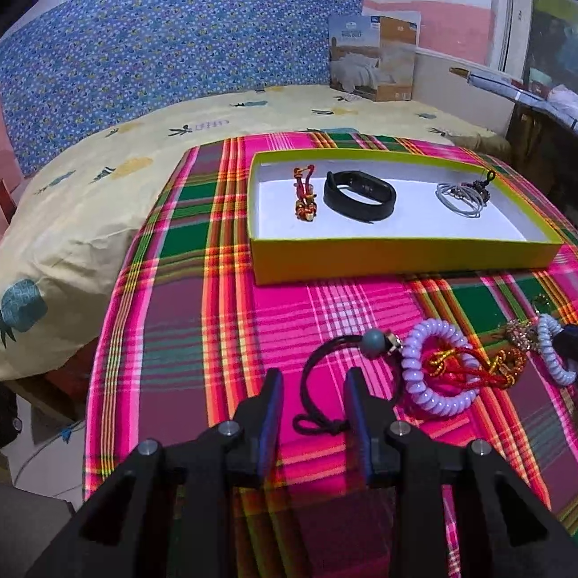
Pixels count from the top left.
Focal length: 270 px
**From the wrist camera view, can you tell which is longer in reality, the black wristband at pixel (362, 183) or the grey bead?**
The black wristband

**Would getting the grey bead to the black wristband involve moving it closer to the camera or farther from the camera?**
Farther

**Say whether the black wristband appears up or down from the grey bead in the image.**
Up

